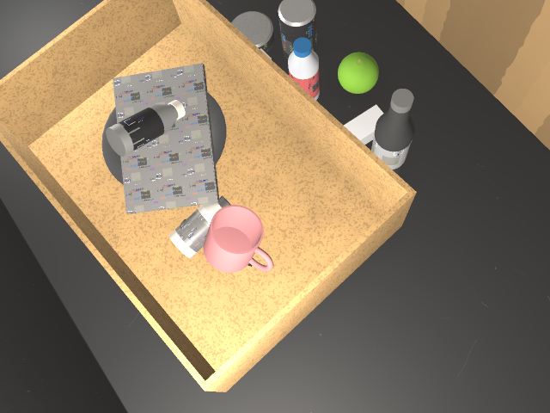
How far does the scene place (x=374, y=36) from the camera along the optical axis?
1.10 metres

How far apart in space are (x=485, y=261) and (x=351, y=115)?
13.68 inches

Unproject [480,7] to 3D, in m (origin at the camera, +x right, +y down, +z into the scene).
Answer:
(0.364, -0.352, 1.009)

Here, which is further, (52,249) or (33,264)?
(33,264)

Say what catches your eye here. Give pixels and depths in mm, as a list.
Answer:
- can (297, 23): 978 mm

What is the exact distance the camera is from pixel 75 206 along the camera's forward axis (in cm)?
100.2

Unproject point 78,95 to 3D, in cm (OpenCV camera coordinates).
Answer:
(-37.1, -21.1, 107.9)

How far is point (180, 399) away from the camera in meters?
0.91

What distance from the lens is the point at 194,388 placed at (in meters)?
0.92

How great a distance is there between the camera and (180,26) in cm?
113.9

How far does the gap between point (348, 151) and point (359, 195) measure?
12.5 centimetres

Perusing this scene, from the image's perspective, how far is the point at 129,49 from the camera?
108.7cm

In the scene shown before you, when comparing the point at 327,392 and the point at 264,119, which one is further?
the point at 264,119

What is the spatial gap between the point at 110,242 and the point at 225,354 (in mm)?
286

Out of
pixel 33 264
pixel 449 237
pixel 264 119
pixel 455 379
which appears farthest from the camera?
pixel 33 264

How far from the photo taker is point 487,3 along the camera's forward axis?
98.7cm

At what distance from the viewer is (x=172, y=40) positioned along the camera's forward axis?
3.706 feet

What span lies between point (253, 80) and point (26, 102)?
0.40 m
